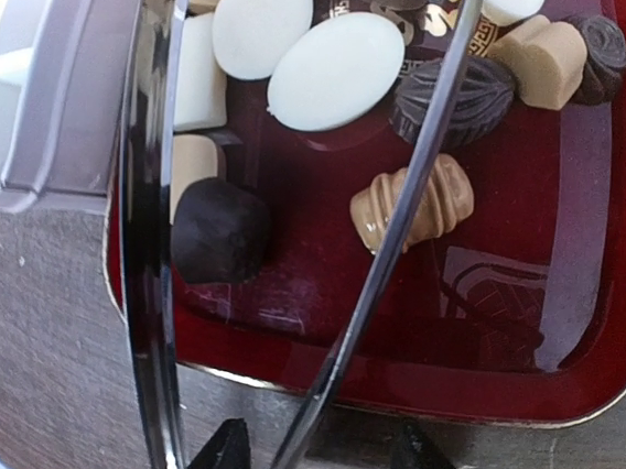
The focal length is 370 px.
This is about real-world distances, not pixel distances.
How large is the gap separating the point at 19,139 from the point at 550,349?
15.7 centimetres

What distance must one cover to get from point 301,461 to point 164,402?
0.057 meters

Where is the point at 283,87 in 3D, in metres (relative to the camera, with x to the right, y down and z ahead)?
(-0.008, -0.038, 0.093)

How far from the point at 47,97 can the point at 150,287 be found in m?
0.057

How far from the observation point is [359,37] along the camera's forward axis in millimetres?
87

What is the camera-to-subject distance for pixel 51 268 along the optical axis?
0.137 meters

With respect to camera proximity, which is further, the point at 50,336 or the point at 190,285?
the point at 50,336

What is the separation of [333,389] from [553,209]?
81 mm

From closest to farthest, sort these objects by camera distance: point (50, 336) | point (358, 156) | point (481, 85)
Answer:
point (481, 85)
point (358, 156)
point (50, 336)

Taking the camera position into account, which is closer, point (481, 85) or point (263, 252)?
point (481, 85)

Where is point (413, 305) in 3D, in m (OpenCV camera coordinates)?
(0.029, 0.020, 0.104)

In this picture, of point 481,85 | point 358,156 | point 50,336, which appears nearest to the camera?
point 481,85

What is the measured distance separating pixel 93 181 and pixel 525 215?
0.129 metres

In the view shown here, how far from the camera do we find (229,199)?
3.51 inches

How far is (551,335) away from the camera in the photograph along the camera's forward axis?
0.095 meters

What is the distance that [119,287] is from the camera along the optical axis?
105 mm

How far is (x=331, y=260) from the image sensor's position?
4.27 inches

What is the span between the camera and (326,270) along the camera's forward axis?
0.357 ft

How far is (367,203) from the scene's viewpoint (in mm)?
93

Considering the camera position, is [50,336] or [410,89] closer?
[410,89]

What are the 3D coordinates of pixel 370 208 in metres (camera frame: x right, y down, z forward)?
(0.014, -0.006, 0.092)

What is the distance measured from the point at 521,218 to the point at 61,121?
13.1 cm

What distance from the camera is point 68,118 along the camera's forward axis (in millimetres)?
84
